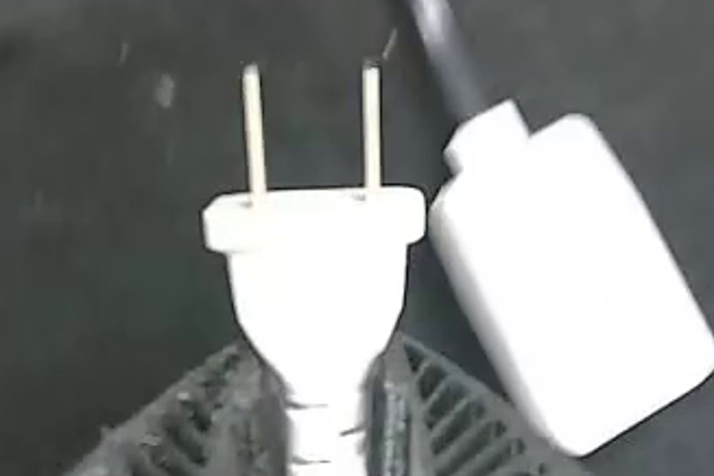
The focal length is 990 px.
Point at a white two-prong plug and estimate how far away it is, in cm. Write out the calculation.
Pixel: (315, 254)
Opposite edges: (228, 265), (403, 302)
Apparent size = √((403 − 228)² + (302 − 265)²) = 179 px
Physical size ≈ 2.1 cm
Distance from the camera = focal length × physical size / apparent size = 990 × 2.1 / 179 = 11.6 cm
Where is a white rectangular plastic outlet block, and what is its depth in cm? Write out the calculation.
Pixel: (568, 284)
Opposite edges: (481, 116), (640, 419)
Apparent size = √((640 − 481)² + (419 − 116)²) = 342 px
Physical size ≈ 5.7 cm
Distance from the camera = focal length × physical size / apparent size = 990 × 5.7 / 342 = 16.5 cm
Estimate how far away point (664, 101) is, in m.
0.188
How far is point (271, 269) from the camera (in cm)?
11.1
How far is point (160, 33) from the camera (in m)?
0.171
